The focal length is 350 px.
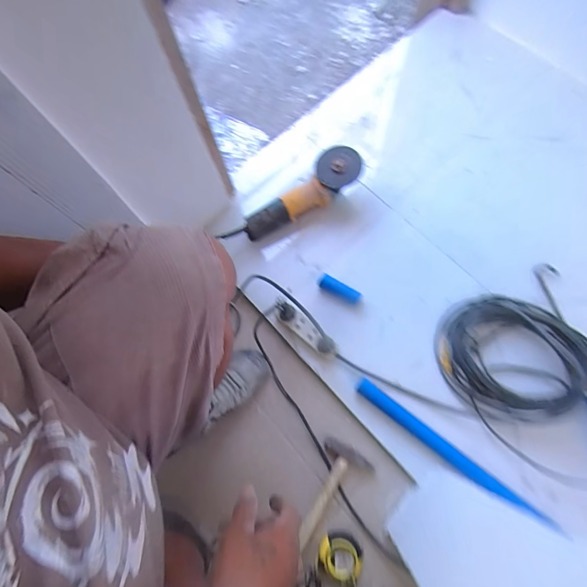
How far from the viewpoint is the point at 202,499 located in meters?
0.609

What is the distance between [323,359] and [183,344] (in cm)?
42.9

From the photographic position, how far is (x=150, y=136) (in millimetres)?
604

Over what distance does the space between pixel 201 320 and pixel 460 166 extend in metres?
0.748

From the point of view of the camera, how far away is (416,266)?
0.740 meters

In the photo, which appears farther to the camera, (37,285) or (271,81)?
(271,81)

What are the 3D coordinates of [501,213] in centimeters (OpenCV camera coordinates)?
(47.1, -18.0, 78.6)

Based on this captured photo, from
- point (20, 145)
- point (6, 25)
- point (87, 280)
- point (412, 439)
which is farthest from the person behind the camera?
point (412, 439)

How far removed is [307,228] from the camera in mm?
798

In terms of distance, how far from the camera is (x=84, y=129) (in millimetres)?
593

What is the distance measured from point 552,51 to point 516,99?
12.6 cm

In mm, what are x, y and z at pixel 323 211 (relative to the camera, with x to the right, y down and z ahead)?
(68, -184, 781)

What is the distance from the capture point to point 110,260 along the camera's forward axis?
303 mm

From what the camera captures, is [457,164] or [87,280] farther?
[457,164]

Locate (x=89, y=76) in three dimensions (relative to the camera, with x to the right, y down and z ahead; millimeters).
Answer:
(-304, -322, 515)

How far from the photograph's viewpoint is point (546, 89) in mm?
865

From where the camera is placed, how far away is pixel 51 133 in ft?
1.385

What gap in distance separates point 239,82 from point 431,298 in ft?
3.010

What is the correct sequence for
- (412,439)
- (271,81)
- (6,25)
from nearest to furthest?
1. (6,25)
2. (412,439)
3. (271,81)

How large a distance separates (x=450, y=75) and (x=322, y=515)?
3.389 ft

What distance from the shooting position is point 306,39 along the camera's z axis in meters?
1.119

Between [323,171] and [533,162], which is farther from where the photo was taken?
[533,162]

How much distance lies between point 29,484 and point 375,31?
1.424 metres
